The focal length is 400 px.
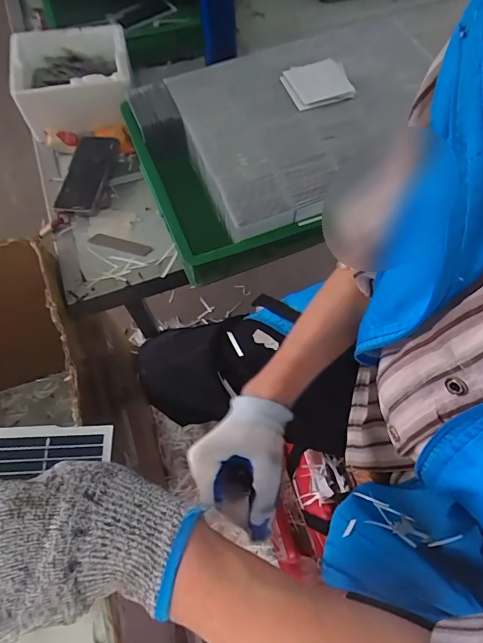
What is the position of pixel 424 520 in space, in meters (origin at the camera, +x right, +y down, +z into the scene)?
(0.161, 0.175, 0.352)

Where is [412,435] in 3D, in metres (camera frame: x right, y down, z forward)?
(0.113, 0.076, 0.265)

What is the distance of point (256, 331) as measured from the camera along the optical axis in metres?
0.51

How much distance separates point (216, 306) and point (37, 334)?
47.1 centimetres

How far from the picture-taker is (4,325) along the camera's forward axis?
0.84m

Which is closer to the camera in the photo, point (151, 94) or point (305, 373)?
point (305, 373)

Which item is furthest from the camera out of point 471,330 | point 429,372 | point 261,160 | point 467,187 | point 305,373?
point 261,160

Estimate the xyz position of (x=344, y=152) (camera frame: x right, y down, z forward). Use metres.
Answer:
(0.153, -0.250, 0.595)

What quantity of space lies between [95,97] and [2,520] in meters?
0.74

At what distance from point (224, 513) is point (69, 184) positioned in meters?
0.61

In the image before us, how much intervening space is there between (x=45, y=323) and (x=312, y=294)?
2.083ft

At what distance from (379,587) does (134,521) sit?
24.7cm

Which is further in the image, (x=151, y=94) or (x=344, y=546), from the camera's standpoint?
(x=151, y=94)

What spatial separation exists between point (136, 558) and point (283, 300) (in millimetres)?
383

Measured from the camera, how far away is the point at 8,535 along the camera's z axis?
205mm

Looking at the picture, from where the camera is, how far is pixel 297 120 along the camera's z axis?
0.63 meters

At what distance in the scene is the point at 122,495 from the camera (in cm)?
23.3

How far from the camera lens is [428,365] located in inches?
9.86

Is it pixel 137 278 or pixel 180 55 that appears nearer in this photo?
pixel 137 278

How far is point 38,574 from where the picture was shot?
202 millimetres

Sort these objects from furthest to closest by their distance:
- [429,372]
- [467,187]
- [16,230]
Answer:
[16,230], [429,372], [467,187]

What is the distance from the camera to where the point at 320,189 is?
0.57m

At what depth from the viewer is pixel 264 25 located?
98.2cm
